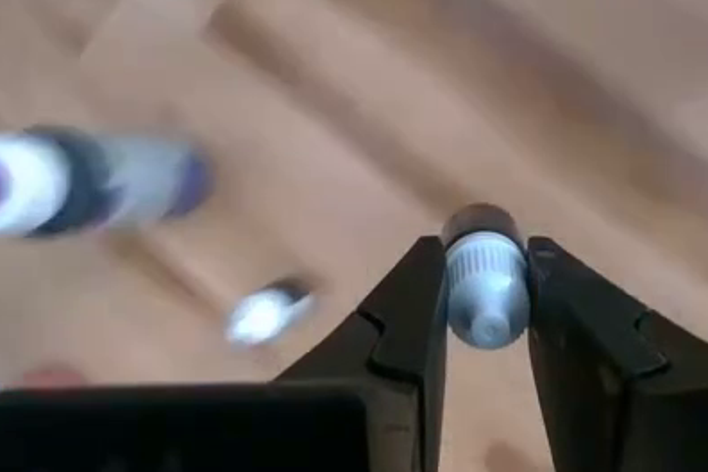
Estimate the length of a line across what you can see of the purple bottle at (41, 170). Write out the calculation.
True size ≈ 3.2 cm
Edge pixels: (40, 127), (43, 234)
Apparent size = √((43 − 40)² + (234 − 127)²) = 107 px
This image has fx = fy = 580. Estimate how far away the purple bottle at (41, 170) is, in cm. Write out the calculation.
Distance from the camera = focal length × true size ÷ apparent size = 580 × 3.2 ÷ 107 = 17.3 cm
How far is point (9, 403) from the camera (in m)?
0.035
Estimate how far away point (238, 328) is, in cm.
20.7
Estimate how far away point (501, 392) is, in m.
0.239
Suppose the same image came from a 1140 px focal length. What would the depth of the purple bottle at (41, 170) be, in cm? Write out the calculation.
Distance from the camera = focal length × true size ÷ apparent size = 1140 × 3.2 ÷ 107 = 34.1 cm
